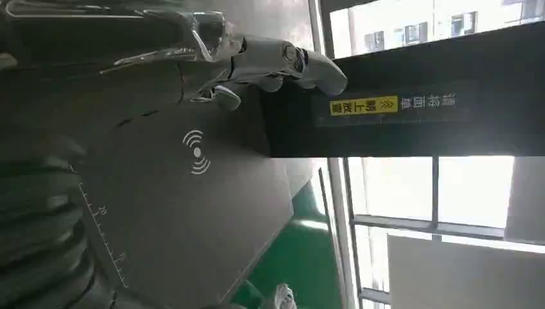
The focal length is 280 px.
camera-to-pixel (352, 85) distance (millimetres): 350
